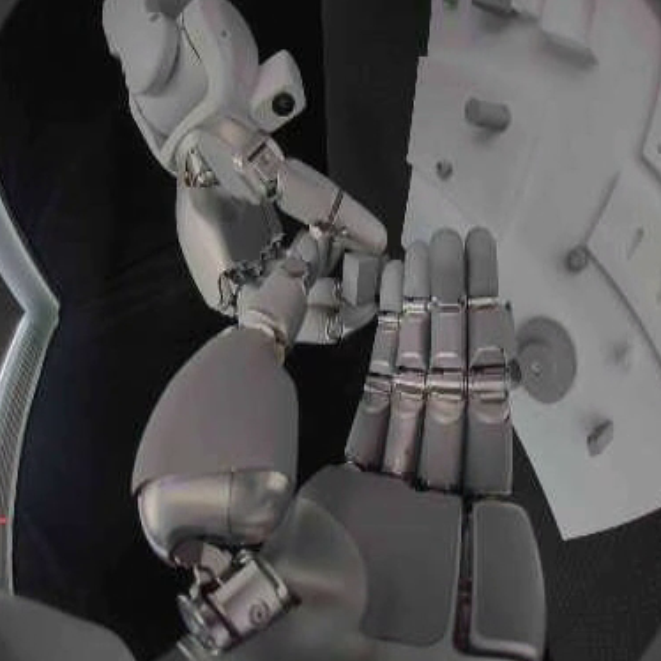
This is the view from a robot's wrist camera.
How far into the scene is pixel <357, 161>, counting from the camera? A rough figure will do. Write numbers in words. Forty-three centimetres.
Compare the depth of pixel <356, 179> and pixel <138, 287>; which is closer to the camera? Pixel <356, 179>.
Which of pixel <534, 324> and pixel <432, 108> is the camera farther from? Pixel <432, 108>.
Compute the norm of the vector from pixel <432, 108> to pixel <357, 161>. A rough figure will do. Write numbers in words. Twenty-six centimetres.
